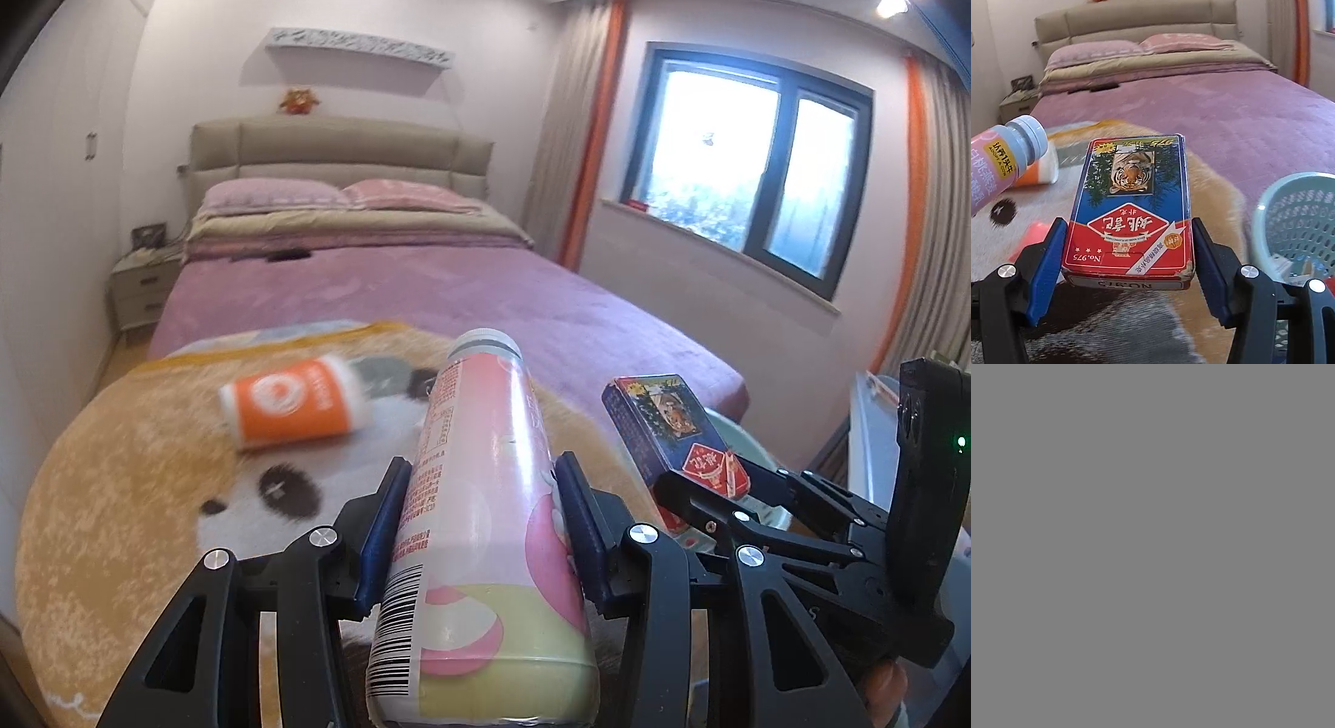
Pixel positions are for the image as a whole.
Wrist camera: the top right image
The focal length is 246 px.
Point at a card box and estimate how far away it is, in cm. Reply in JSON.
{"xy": [1132, 208], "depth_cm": 11.8}
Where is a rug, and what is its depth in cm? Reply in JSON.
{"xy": [1099, 324], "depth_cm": 17.9}
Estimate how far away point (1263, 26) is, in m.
2.07
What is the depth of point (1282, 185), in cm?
31.0
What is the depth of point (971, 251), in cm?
25.5
